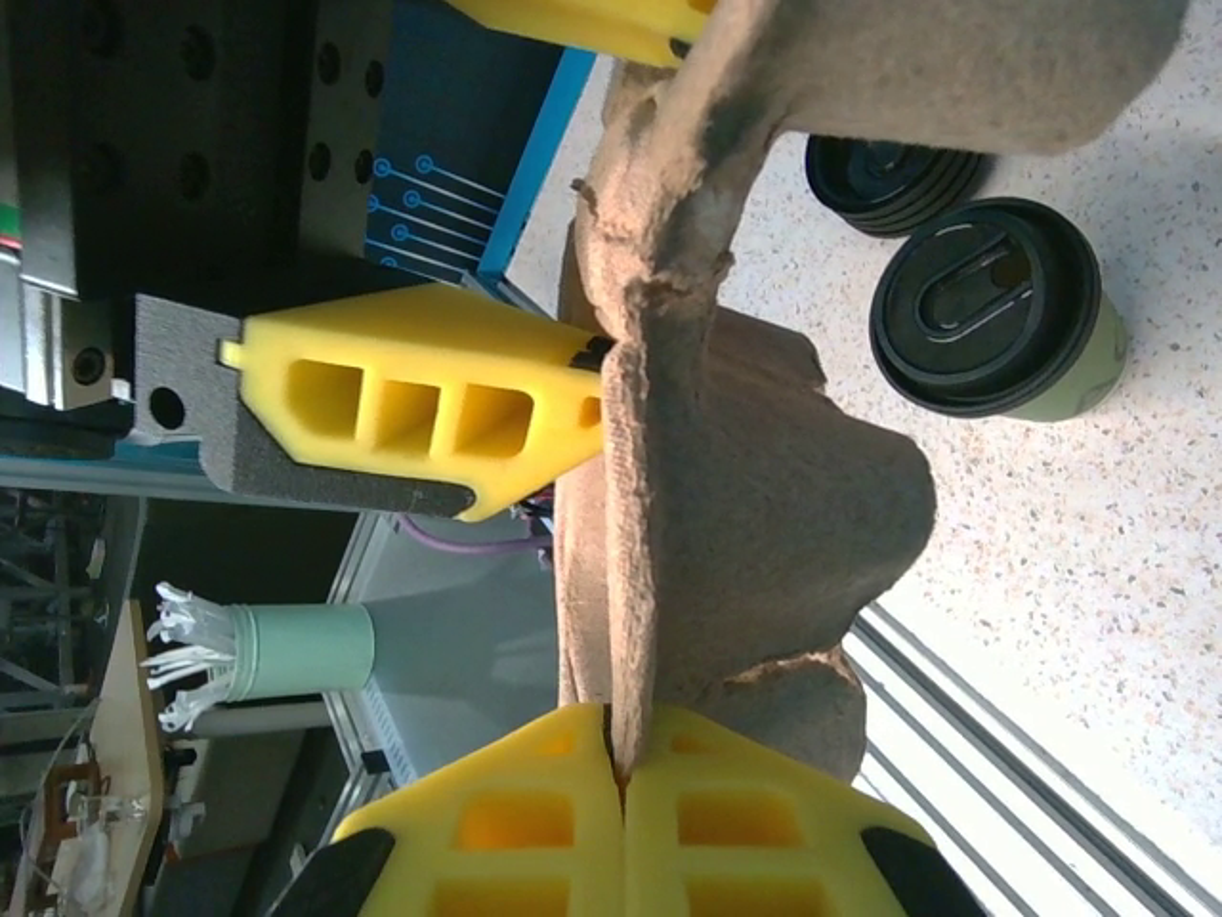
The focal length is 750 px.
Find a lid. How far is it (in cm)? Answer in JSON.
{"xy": [986, 304], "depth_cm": 28.6}
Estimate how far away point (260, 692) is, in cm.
82.3
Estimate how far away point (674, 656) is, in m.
0.093
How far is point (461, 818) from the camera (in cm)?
6.8
